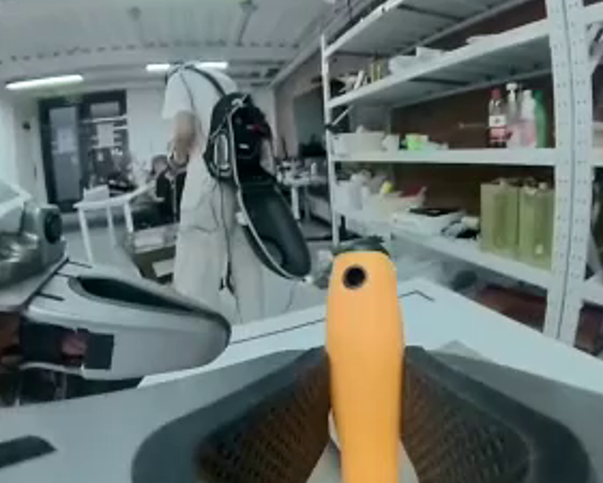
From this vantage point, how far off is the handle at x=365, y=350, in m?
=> Around 0.104 metres
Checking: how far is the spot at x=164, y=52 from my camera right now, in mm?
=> Around 4348 millimetres
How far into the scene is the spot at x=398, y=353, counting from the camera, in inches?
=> Around 4.1 inches
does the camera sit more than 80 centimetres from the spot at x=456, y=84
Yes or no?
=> Yes
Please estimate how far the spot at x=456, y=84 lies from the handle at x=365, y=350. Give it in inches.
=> Around 80.2 inches
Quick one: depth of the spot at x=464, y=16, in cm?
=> Around 149.4 centimetres
